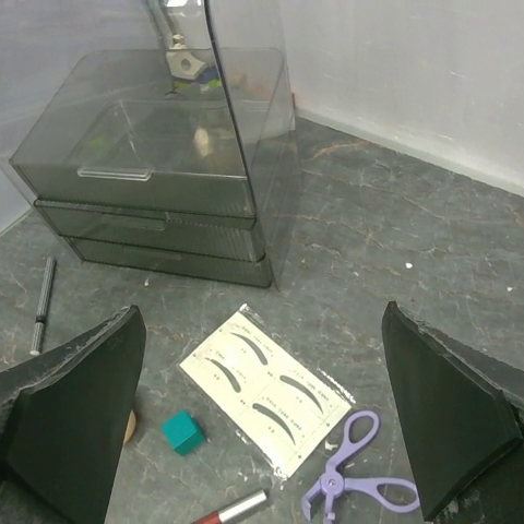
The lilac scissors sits 270 millimetres from the gripper's fingertips.
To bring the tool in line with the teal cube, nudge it left.
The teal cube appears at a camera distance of 401 millimetres.
